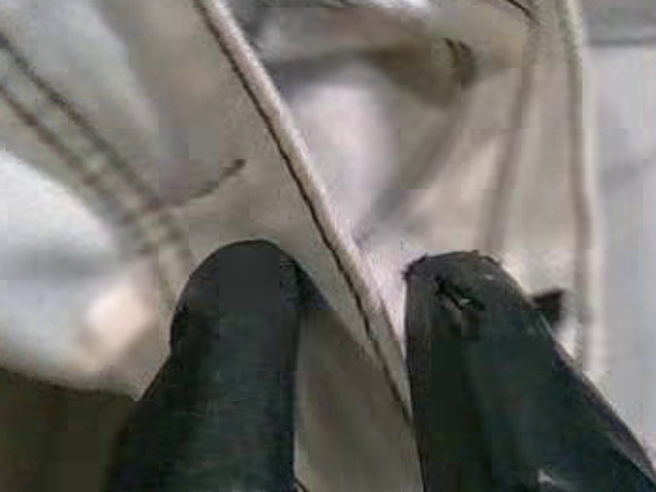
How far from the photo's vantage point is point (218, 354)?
0.071 meters

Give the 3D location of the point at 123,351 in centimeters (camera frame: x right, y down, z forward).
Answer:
(-2.8, 1.5, 10.7)

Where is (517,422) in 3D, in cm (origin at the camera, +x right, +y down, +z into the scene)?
(1.6, 1.5, 6.5)

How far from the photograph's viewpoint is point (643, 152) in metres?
0.248

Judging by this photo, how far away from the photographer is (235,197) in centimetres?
10.2

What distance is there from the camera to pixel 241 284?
8.5 cm

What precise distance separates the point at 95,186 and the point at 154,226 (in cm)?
1.0

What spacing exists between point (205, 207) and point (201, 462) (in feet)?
0.166

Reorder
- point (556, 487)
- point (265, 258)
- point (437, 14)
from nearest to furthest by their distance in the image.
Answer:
1. point (556, 487)
2. point (265, 258)
3. point (437, 14)

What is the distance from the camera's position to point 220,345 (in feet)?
0.239

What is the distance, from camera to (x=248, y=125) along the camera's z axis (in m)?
0.098

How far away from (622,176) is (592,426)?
18.9cm

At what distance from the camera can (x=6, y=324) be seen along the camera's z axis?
10.2cm

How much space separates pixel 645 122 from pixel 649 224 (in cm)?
4.3

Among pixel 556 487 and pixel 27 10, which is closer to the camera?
pixel 556 487

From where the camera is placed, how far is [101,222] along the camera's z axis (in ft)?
0.354

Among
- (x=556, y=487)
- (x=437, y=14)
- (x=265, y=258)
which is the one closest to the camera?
(x=556, y=487)

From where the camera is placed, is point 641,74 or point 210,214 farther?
point 641,74

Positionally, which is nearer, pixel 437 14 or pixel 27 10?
pixel 27 10

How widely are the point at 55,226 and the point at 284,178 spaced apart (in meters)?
0.034

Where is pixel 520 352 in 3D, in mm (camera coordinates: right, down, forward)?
(18, 10, 72)

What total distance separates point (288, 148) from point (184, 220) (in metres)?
0.021

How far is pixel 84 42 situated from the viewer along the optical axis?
0.104 metres
